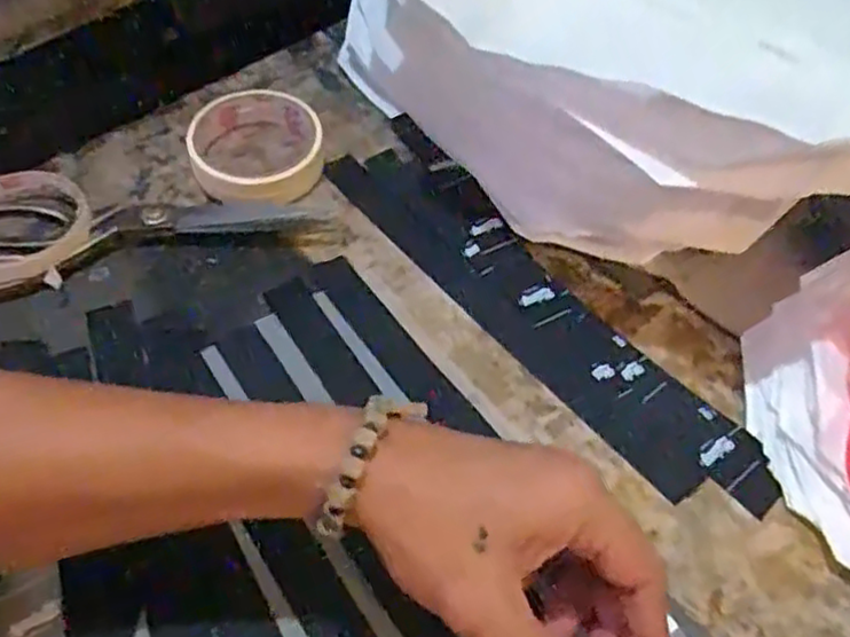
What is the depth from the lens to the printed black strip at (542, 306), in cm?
46.3
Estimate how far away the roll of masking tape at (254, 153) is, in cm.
50.8
